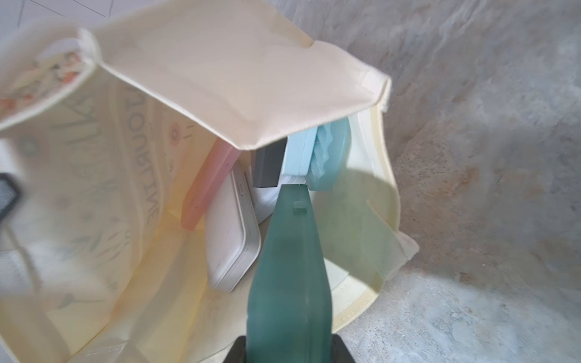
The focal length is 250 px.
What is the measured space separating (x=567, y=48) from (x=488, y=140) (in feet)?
0.183

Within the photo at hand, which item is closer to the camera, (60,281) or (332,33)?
(60,281)

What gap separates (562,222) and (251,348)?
0.169 meters

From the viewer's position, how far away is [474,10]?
7.95 inches

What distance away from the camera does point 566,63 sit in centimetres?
15.0

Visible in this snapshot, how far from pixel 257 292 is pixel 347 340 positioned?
18.1 cm

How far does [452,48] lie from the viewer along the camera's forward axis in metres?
0.209

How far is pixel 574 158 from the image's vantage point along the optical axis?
13.5cm

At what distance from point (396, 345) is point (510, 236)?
0.345 ft

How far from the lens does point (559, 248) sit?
0.426 ft

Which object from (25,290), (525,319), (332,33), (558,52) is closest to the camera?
(525,319)

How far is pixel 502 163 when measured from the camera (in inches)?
6.32

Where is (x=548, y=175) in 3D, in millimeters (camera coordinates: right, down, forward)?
(144, -3, 142)

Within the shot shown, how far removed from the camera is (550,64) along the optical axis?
155 millimetres

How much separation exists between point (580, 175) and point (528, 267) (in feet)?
0.169

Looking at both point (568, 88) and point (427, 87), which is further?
point (427, 87)

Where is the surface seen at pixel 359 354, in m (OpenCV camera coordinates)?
(0.059, 0.139, 0.204)

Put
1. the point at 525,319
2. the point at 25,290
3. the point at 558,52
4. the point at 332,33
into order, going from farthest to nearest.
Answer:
the point at 332,33, the point at 25,290, the point at 558,52, the point at 525,319

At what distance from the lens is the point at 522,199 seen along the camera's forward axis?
0.147m

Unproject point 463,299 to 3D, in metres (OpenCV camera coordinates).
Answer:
(0.111, 0.071, 0.157)

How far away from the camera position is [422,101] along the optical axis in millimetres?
219

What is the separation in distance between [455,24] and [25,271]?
378 millimetres

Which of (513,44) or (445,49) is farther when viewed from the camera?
(445,49)
